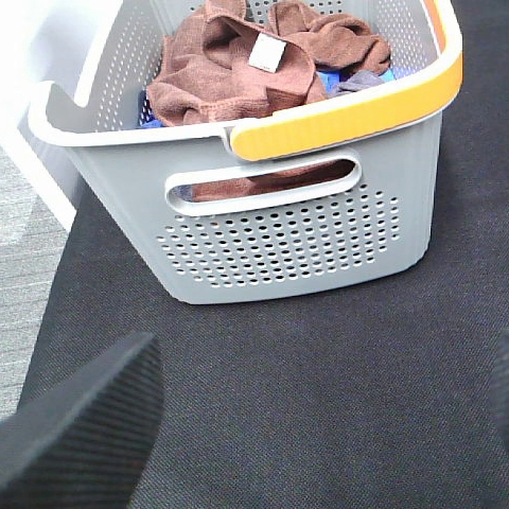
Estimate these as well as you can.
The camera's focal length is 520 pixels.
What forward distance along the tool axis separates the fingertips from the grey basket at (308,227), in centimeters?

23.8 centimeters.

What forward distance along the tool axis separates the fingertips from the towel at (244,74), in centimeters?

39.9 centimeters.

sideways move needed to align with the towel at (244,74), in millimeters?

69 millimeters left.

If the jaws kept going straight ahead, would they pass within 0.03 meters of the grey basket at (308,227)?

Nope.

